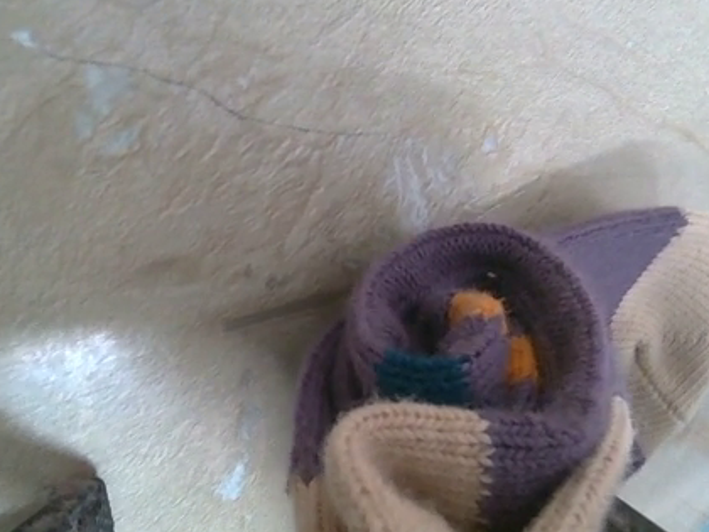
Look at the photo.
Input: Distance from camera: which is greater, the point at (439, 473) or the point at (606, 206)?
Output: The point at (606, 206).
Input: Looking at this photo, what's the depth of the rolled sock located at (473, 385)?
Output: Its depth is about 0.083 metres.
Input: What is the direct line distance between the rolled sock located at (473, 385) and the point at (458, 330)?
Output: I'd say 0.009 metres.
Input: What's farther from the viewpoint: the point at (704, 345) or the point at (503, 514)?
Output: The point at (704, 345).
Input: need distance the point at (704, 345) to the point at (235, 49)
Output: They're about 0.124 metres apart.
